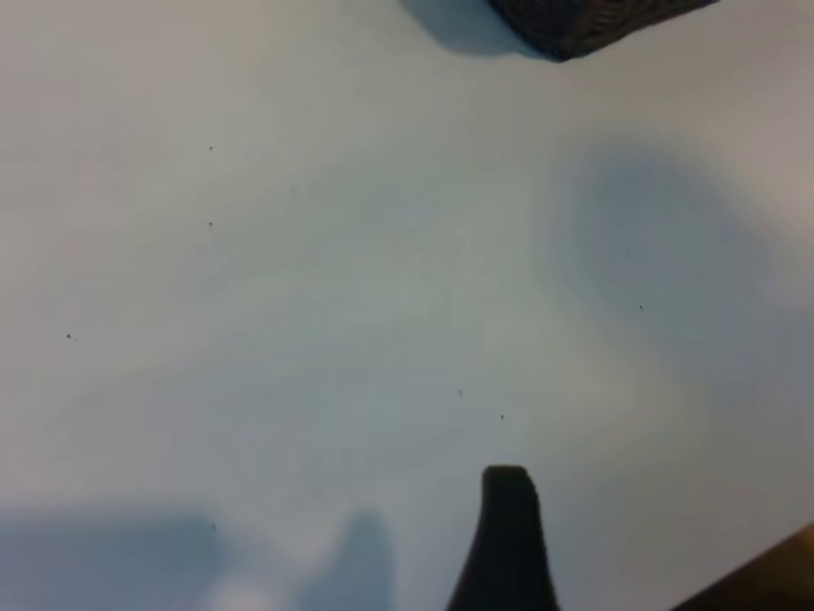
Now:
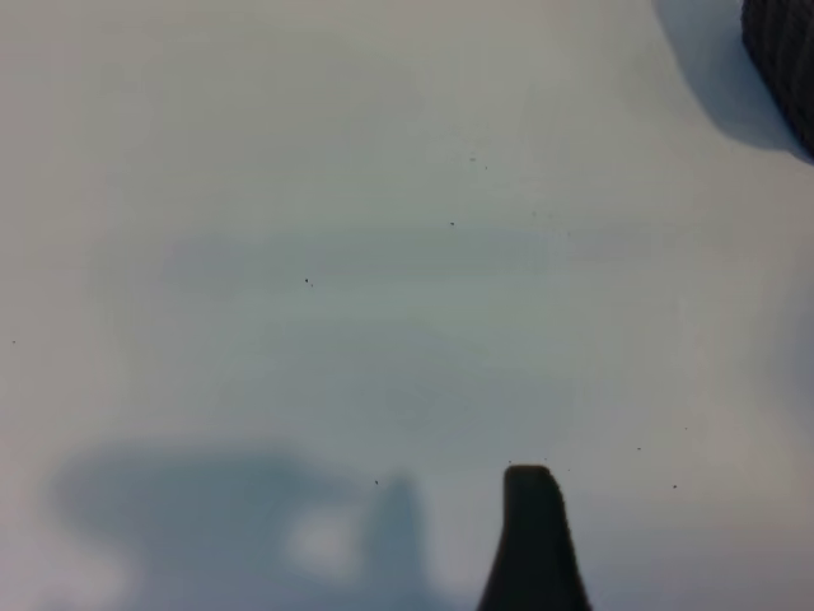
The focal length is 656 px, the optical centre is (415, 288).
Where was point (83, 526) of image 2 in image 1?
out of view
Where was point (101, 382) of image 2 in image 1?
out of view
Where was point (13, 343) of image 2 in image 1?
out of view
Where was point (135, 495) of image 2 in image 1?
out of view
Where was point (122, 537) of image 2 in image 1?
out of view
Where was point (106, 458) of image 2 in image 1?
out of view
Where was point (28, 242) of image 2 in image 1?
out of view
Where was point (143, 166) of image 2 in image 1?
out of view
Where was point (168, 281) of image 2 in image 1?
out of view
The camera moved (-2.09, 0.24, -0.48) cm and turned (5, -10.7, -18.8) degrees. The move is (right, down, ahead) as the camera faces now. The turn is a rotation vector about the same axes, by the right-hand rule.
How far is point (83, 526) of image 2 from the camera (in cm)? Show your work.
In image 1: out of view, so can't triangulate
Depth ≈ 22.8 cm
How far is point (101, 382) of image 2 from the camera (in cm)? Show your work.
In image 1: out of view, so can't triangulate
Depth ≈ 25.4 cm
